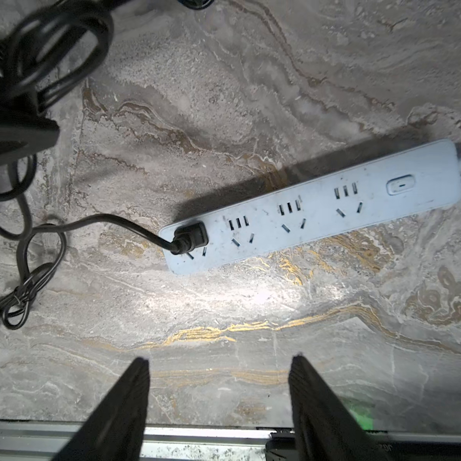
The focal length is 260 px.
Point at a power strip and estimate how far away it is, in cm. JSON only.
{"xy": [408, 183], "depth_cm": 18.4}
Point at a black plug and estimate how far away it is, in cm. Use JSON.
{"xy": [190, 236], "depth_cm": 20.7}
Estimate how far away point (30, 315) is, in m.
0.30
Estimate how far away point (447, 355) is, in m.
0.23
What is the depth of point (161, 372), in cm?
28.2
